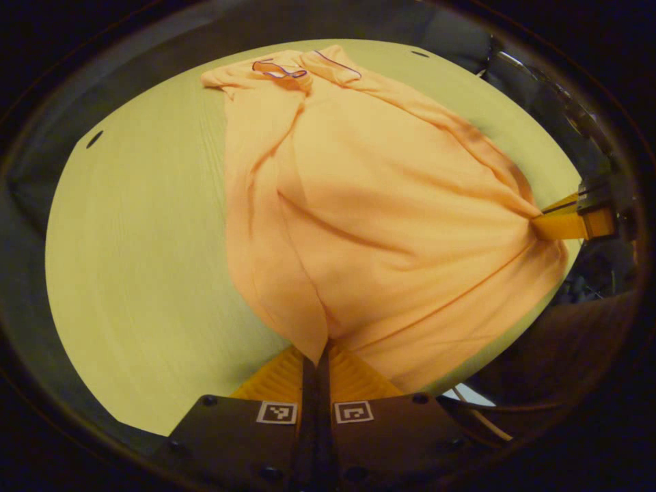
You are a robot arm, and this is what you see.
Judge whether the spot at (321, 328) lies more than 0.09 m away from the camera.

yes

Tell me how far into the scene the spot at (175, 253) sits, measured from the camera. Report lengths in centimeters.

The spot at (175, 253) sits about 14.0 cm away.

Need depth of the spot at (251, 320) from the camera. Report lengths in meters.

Approximately 0.133 m.

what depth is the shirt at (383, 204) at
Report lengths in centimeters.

About 15.6 cm from the camera.

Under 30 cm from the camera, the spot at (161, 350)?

yes

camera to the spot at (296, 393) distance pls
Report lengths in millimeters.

Around 78 mm.

